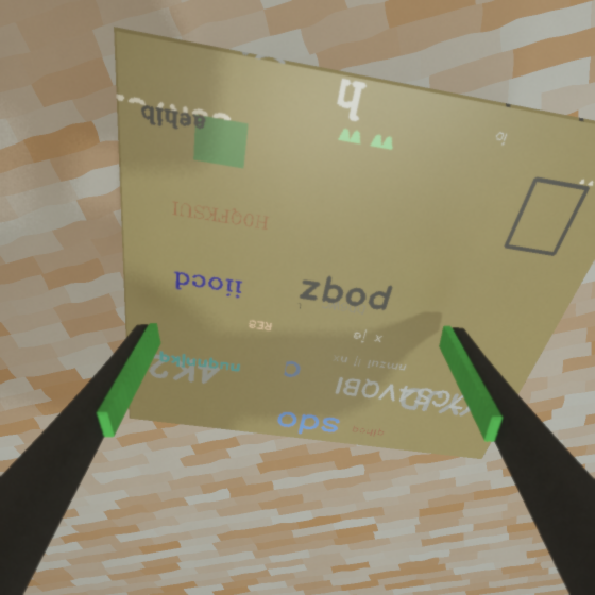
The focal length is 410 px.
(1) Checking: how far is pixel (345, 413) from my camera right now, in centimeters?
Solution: 15 centimeters.
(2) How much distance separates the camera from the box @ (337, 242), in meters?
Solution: 0.12 meters.
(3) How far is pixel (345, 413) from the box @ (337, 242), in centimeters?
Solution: 7 centimeters.
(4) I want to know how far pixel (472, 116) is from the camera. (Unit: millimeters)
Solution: 103 millimeters.
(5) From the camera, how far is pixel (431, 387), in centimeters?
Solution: 15 centimeters.
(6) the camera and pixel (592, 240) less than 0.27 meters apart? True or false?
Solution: True.
